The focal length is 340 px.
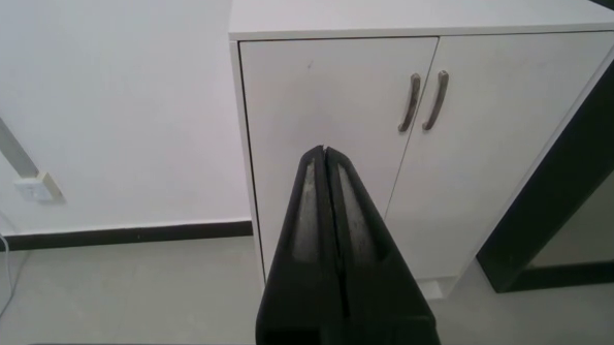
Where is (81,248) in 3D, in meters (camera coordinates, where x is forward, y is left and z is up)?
(1.151, 0.798, -0.267)

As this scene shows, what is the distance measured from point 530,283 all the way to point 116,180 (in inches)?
53.64

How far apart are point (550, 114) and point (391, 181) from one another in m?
0.294

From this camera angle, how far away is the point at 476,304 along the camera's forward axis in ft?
3.643

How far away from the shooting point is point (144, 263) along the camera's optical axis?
1.128 meters

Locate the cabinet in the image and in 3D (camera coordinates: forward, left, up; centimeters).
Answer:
(412,159), at (63.4, -19.4, 2.4)

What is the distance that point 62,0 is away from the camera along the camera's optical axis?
0.654m

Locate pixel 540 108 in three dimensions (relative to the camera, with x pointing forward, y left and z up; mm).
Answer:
(586, -398, 109)

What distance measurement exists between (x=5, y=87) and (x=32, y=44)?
0.145m

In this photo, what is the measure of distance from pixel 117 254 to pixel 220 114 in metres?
0.675

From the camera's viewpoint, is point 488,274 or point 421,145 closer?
point 421,145

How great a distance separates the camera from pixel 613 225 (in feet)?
3.146

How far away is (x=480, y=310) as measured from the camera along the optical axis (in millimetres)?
1098

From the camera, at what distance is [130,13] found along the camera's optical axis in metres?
0.686

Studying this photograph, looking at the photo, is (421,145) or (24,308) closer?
(421,145)

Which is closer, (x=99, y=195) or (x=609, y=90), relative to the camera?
(x=609, y=90)

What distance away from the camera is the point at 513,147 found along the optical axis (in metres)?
0.642

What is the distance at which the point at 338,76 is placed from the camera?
492mm
